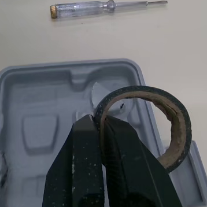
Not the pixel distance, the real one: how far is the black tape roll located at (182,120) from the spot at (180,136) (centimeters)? That's roughly 0.6 cm.
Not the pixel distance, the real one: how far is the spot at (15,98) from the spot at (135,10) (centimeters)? That's roughly 16.3 cm.
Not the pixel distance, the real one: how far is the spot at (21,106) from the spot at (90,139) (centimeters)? That's roughly 12.4 cm.
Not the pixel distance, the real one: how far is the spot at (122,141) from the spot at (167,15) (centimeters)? That's roughly 21.9 cm.
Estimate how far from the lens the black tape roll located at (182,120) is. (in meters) I'd say 0.091 m.
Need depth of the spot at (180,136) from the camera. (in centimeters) Around 9.1 cm.
